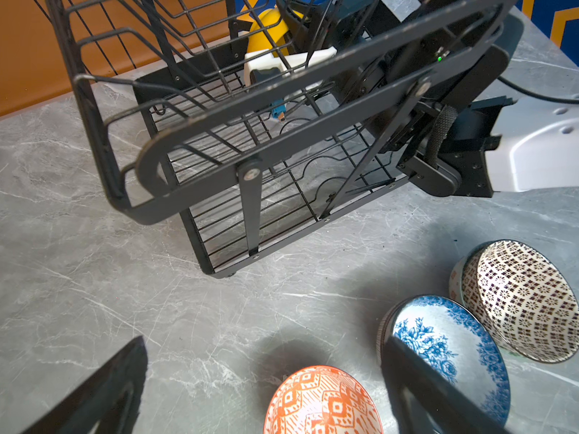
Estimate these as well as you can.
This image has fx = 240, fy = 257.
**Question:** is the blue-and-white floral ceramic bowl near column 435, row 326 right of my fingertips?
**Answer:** Yes

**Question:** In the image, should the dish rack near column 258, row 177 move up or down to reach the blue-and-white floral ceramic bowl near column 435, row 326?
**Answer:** down

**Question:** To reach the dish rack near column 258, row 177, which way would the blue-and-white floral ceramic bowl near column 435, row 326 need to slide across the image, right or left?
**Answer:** left

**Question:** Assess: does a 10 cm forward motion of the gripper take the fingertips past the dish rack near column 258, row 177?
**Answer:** Yes

